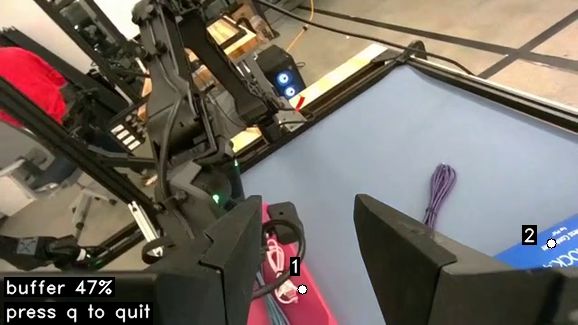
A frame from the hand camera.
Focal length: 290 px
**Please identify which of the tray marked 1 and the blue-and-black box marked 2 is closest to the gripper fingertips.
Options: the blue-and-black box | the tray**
the blue-and-black box

